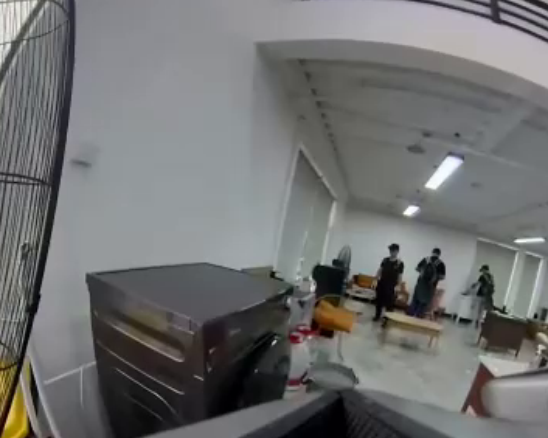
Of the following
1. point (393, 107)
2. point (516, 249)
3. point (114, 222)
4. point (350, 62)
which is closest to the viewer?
point (114, 222)

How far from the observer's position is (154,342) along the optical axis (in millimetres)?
492

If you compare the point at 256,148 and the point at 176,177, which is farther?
the point at 256,148

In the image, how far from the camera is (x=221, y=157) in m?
1.561

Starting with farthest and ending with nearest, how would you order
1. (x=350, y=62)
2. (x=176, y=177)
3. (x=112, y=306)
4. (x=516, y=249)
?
(x=516, y=249), (x=350, y=62), (x=176, y=177), (x=112, y=306)

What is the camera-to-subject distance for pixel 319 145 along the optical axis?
3.268 m

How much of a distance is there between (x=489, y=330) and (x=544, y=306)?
237.0 centimetres

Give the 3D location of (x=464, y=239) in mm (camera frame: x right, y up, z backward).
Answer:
(4110, -256, -4063)

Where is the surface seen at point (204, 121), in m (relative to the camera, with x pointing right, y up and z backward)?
(-0.401, 0.552, -1.362)

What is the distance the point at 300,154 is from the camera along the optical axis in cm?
313.3

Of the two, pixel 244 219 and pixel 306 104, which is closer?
pixel 244 219

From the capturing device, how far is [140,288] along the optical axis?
2.001 feet

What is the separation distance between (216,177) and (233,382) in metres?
1.244

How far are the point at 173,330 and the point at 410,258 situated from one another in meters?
5.216

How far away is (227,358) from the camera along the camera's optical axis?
51.4 centimetres

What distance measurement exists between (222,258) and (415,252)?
14.703 feet

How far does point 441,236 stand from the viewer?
4331 millimetres

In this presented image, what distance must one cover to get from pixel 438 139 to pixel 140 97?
253.7 centimetres

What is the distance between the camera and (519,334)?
91.20 inches

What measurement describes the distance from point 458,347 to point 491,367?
8.582 ft

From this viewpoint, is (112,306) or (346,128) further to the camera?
(346,128)

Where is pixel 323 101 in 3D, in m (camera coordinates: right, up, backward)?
(0.487, 1.294, -2.501)

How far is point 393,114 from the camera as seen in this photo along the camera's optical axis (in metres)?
2.233
